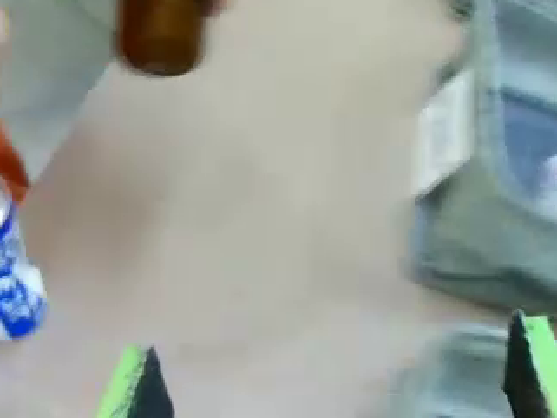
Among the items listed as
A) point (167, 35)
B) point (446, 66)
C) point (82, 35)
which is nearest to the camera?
point (167, 35)

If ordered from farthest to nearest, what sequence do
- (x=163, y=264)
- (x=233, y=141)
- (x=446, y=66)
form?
(x=446, y=66)
(x=233, y=141)
(x=163, y=264)

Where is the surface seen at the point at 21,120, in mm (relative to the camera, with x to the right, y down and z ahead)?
(-725, -243, 1662)

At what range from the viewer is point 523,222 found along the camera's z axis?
39.9cm

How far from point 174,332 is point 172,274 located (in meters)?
0.047

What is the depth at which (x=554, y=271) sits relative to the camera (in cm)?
42.3

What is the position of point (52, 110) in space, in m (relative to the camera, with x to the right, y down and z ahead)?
(-0.643, -0.276, 1.698)

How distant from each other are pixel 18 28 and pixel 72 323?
174.2cm

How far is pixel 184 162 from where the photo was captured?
0.525 meters

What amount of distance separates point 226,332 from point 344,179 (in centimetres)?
17.3

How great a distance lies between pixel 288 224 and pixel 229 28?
0.801 feet

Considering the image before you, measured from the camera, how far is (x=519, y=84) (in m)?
0.614

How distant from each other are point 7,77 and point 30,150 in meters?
0.310

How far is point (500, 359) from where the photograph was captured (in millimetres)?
397

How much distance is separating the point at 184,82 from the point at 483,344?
14.07 inches

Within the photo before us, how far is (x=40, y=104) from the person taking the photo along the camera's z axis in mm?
1703

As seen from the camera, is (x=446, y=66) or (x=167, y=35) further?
(x=446, y=66)

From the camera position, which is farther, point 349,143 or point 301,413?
point 349,143

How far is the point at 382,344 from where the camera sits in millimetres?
452

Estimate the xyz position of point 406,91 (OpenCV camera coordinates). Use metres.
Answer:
(0.128, -0.117, 0.610)

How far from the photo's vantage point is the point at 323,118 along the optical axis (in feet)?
1.879

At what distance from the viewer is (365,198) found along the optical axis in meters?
0.526

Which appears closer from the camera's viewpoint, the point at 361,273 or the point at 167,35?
the point at 167,35
